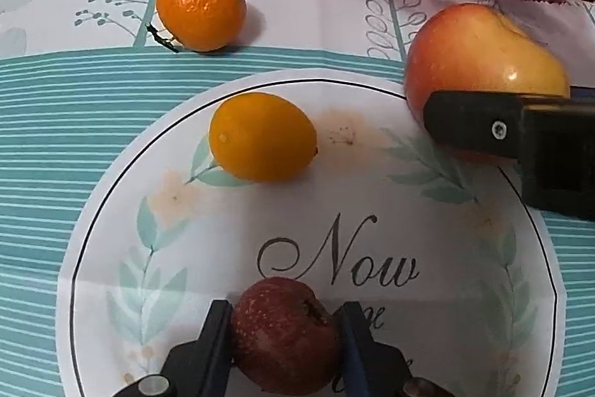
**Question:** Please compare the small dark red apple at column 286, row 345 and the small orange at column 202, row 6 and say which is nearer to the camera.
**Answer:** small dark red apple

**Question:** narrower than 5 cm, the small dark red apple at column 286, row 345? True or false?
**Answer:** true

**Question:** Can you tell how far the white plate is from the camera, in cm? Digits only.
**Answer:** 14.3

